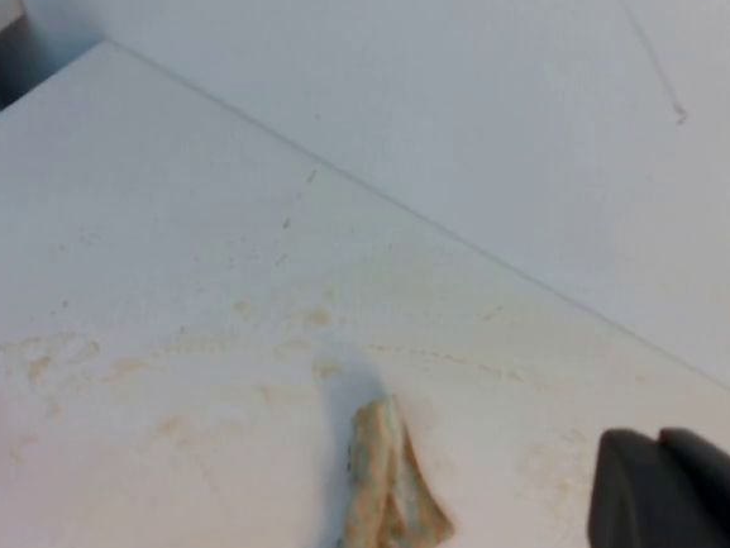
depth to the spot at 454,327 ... 582 millimeters.
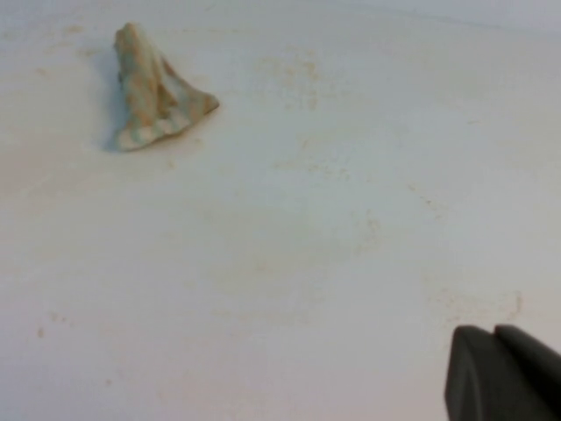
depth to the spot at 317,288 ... 311 millimeters.
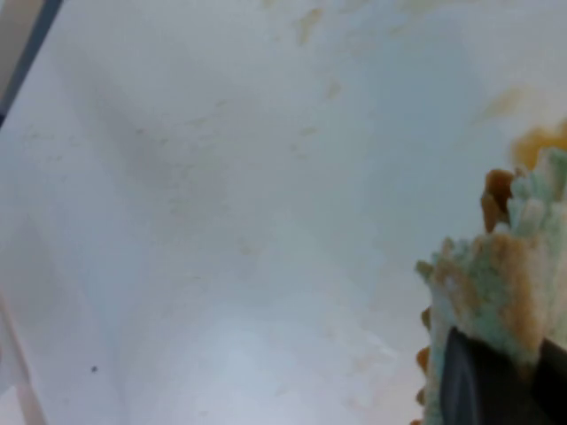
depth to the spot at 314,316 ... 267 millimeters.
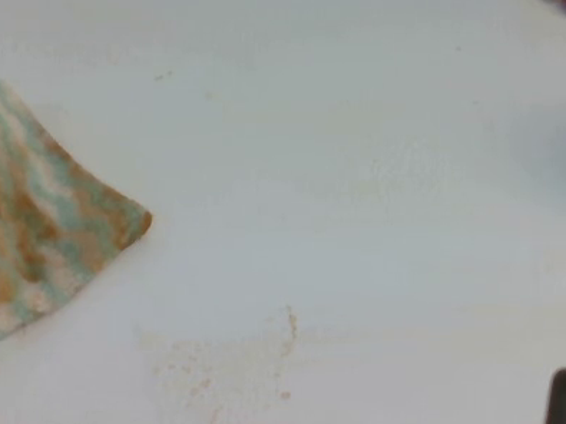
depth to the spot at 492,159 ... 379 millimeters.
